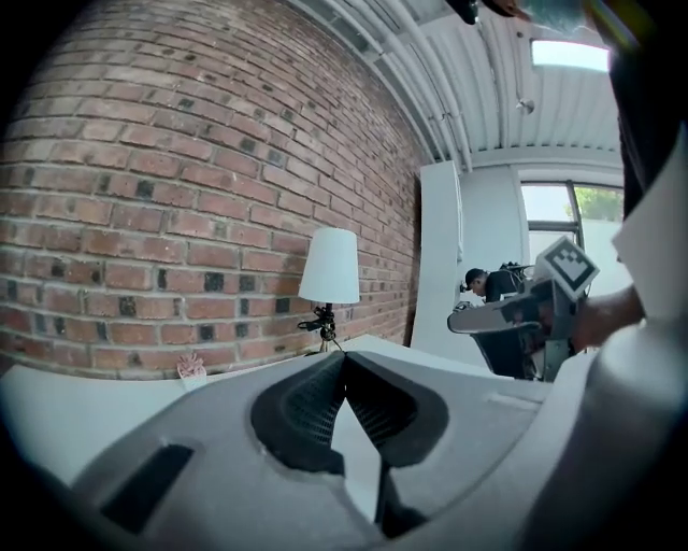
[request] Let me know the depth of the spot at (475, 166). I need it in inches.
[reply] 65.0 in, roughly.
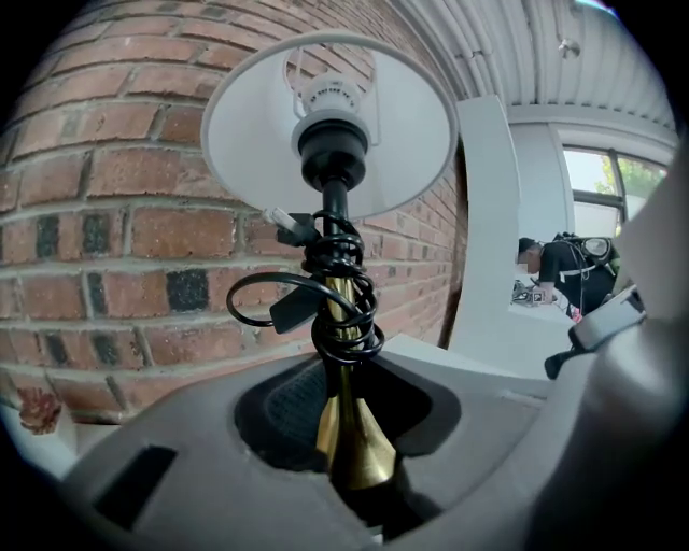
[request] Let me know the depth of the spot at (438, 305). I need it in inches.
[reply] 26.6 in, roughly.
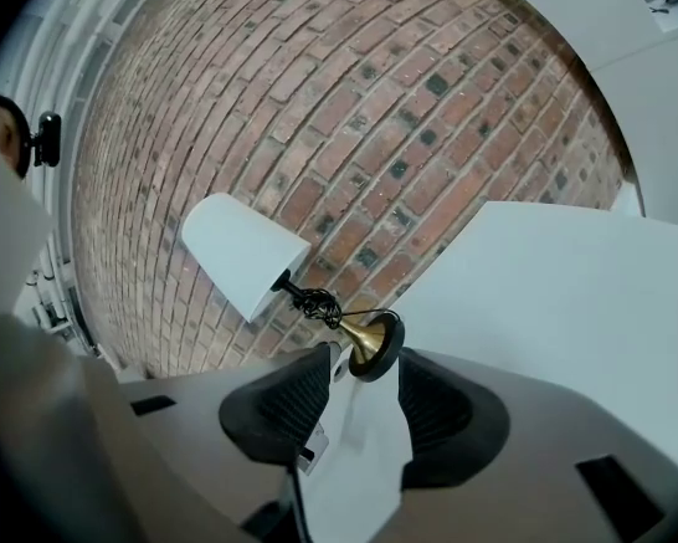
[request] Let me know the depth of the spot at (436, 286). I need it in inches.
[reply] 11.9 in, roughly.
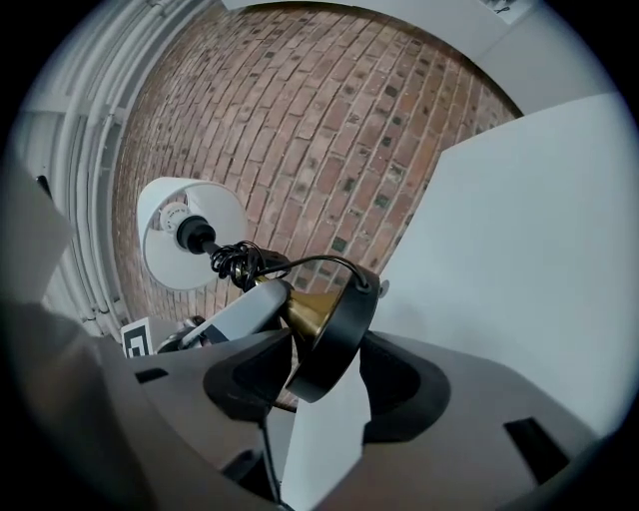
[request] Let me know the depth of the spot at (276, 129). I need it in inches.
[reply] 14.8 in, roughly.
